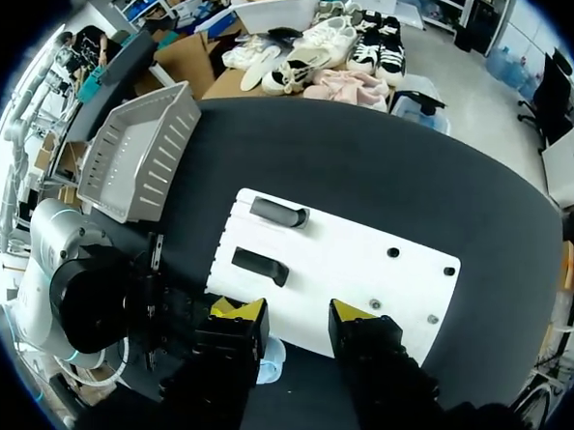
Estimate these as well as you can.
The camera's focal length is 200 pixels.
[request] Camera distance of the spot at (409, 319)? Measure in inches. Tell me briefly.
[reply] Looks like 7.1 inches.
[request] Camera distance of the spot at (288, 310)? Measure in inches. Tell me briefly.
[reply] Looks like 8.4 inches.
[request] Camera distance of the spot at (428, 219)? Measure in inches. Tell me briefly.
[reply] Looks like 8.2 inches.
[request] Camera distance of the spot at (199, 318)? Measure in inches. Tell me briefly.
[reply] Looks like 4.7 inches.
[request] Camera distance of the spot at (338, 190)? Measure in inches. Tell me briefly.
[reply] Looks like 9.5 inches.
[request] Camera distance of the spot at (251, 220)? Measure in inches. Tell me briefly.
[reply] Looks like 9.8 inches.
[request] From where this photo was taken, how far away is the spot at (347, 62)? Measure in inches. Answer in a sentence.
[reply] It's 21.9 inches away.
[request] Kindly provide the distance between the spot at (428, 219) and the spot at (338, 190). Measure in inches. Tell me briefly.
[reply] Roughly 4.8 inches.
